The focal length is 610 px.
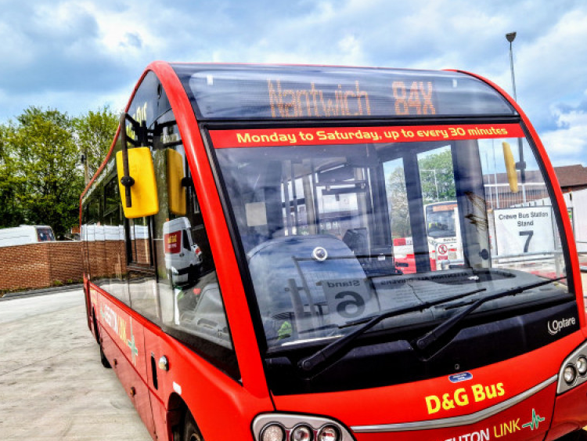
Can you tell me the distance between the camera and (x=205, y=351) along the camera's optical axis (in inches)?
118

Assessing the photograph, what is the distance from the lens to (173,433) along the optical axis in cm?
360

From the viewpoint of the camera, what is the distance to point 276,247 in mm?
2976

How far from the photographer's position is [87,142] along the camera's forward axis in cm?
4954

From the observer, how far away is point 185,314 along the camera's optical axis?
3.37 m

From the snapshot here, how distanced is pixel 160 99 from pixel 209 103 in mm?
465

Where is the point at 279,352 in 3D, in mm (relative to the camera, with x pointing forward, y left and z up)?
(2681, 63, -586)

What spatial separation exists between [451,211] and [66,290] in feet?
111

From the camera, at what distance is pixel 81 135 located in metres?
49.6

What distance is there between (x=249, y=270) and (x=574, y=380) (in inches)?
71.5

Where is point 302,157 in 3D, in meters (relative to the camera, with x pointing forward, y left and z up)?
(3.25, -0.05, 0.34)

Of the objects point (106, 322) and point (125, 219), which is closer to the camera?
point (125, 219)

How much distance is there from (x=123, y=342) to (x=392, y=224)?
346 cm

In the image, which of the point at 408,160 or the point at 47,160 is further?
the point at 47,160

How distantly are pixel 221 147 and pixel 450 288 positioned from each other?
55.0 inches

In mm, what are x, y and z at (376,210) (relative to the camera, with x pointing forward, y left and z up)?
(3523, -486, 59)

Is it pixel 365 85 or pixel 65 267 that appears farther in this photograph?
pixel 65 267

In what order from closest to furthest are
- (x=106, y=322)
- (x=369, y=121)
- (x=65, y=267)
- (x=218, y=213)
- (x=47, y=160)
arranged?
1. (x=218, y=213)
2. (x=369, y=121)
3. (x=106, y=322)
4. (x=65, y=267)
5. (x=47, y=160)

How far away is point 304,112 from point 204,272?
3.30 feet

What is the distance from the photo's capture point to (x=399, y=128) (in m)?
3.46

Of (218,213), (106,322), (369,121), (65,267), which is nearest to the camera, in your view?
(218,213)

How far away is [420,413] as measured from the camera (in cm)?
269

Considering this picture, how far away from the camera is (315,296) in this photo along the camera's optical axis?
9.59ft
